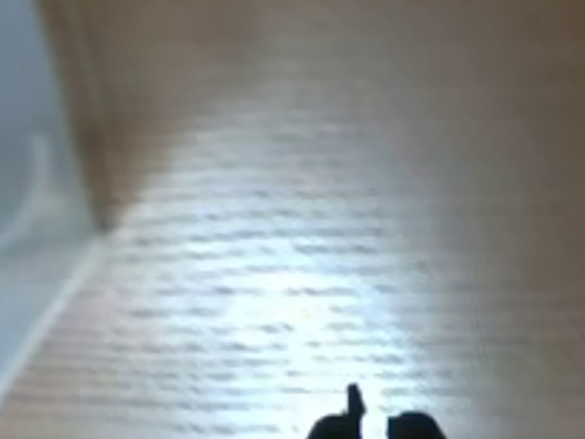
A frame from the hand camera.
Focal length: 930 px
### What's the as-the-crow-flies distance from the spot at pixel [326, 143] to the spot at pixel [420, 366] in cm?
6.6 centimetres

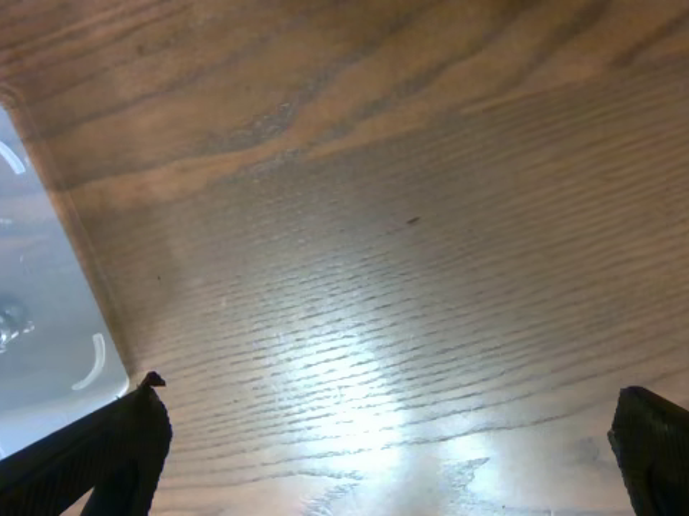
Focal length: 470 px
### What's the as-the-crow-flies distance from the spot at pixel [632, 260] to the spot at pixel [686, 235] in cm?
2.6 centimetres

